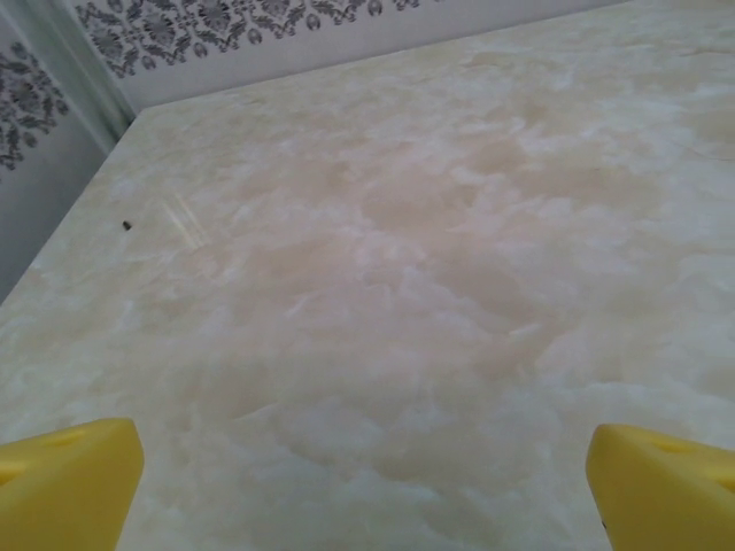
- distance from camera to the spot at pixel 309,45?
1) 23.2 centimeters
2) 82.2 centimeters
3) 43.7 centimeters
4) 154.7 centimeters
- 3)
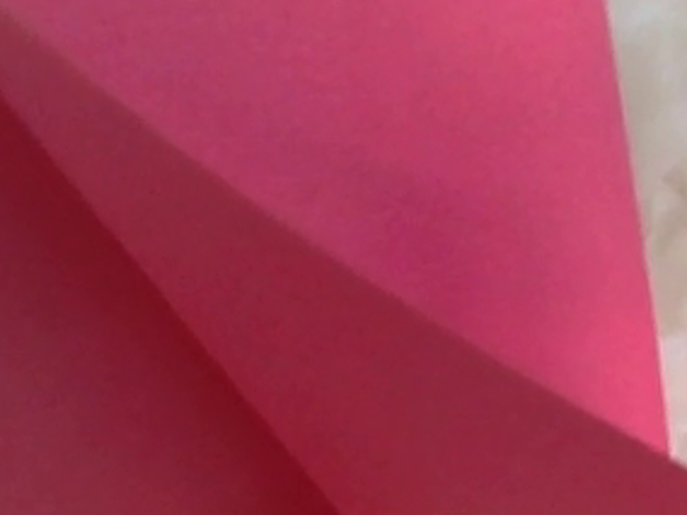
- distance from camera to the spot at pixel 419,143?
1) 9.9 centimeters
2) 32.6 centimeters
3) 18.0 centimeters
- 1)
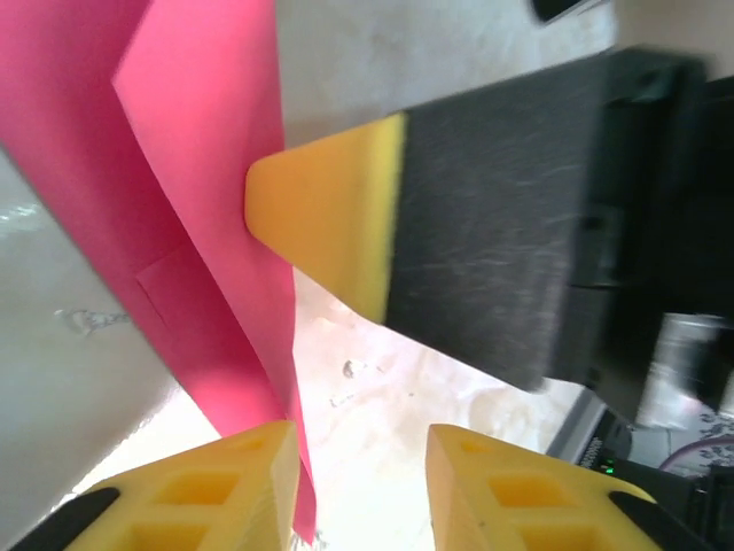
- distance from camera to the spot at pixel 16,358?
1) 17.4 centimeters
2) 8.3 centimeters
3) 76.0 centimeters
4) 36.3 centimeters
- 2)
